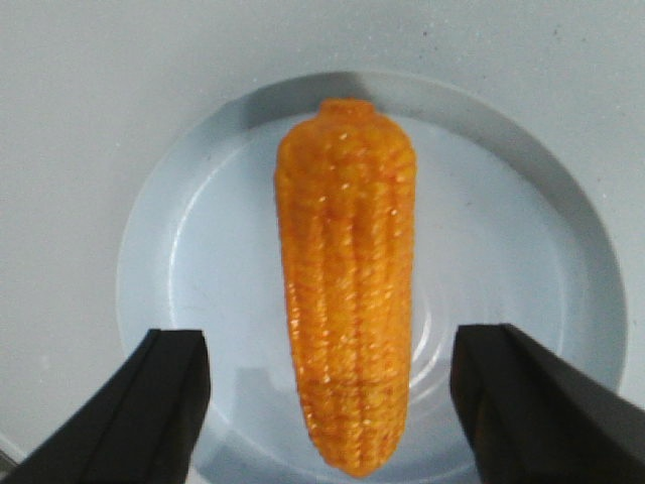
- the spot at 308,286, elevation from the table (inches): 2
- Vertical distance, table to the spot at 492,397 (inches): 4
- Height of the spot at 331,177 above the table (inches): 2
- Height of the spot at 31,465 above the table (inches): 5
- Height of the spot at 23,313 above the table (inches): 0
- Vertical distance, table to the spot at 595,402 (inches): 4
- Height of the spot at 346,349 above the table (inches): 2
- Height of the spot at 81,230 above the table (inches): 0
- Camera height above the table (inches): 7
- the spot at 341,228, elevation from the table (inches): 2
